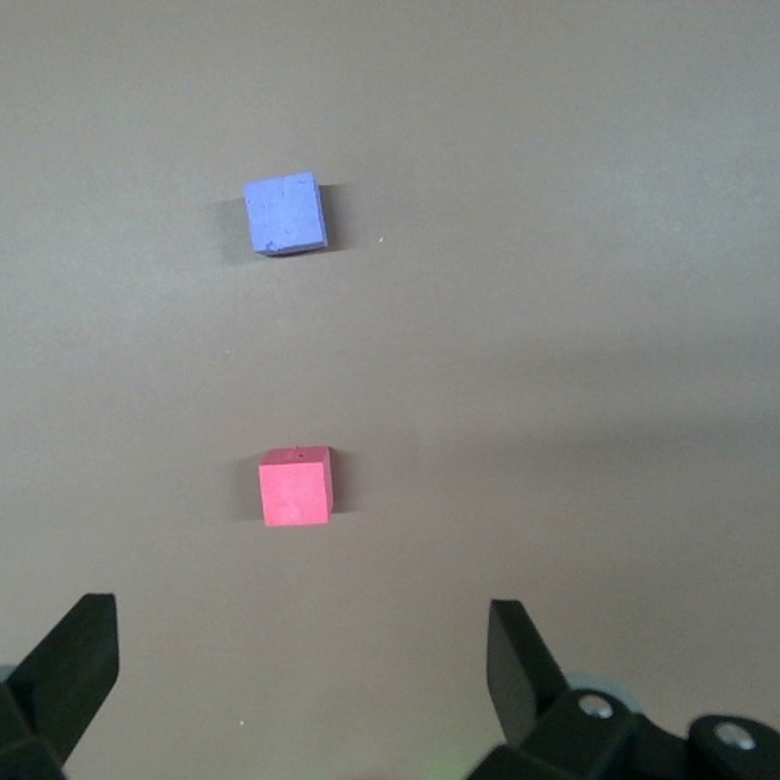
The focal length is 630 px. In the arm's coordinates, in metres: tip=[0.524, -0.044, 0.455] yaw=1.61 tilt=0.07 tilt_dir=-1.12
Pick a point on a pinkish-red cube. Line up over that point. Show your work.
Pinkish-red cube: pixel (296, 472)
Going straight down, the gripper lands at: (361, 407)
Error right in the picture ~ -0.057 m
Error up in the picture ~ -0.051 m
Picture right, in the arm's axes = (cos(yaw), sin(yaw)) = (cos(1.61), sin(1.61)) = (-0.039, 0.999)
Picture up, in the arm's axes = (-sin(yaw), cos(yaw)) = (-0.999, -0.039)
Move = error right * picture right + error up * picture up = -0.057 * (-0.039, 0.999) + (-0.051) * (-0.999, -0.039) = (0.053, -0.055) m
Goal = tip + move = (0.524, -0.044) + (0.053, -0.055) = (0.577, -0.099) m
Distance to move = sqrt(0.053**2 + (-0.055)**2) = 0.076 m
Already lined up (within 0.02 m)? 0.076 >= 0.02, so no
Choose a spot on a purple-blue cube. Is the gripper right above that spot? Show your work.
Purple-blue cube: pixel (285, 210)
Going straight down, the gripper lands at: (361, 407)
Error right in the picture ~ -0.060 m
Error up in the picture ~ 0.178 m
Picture right, in the arm's axes = (cos(yaw), sin(yaw)) = (cos(1.61), sin(1.61)) = (-0.039, 0.999)
Picture up, in the arm's axes = (-sin(yaw), cos(yaw)) = (-0.999, -0.039)
Move = error right * picture right + error up * picture up = -0.060 * (-0.039, 0.999) + 0.178 * (-0.999, -0.039) = (-0.175, -0.067) m
Goal = tip + move = (0.524, -0.044) + (-0.175, -0.067) = (0.349, -0.111) m
Distance to move = sqrt((-0.175)**2 + (-0.067)**2) = 0.187 m
Lined up (within 0.02 m)? 0.187 >= 0.02, so no
